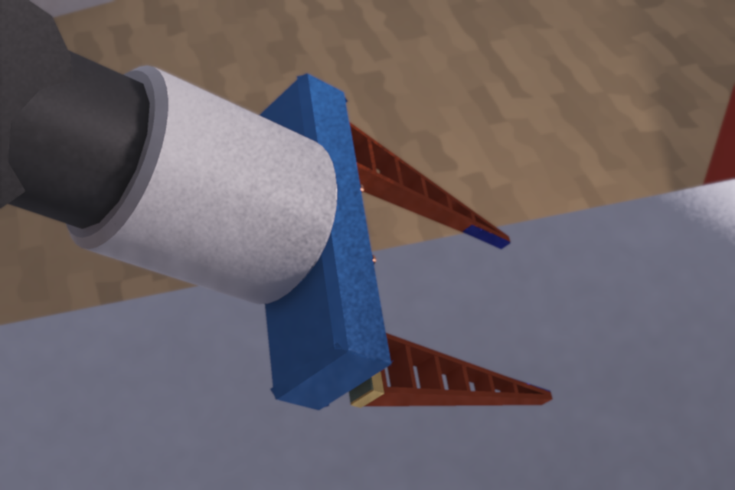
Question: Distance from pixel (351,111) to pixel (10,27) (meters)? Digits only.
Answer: 2.237

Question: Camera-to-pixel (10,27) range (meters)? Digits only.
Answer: 0.280

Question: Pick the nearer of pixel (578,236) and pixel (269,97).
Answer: pixel (578,236)

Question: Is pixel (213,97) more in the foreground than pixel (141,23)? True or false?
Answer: true

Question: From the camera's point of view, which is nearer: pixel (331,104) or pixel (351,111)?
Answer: pixel (331,104)

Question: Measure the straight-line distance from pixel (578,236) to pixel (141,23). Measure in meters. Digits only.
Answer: 2.119

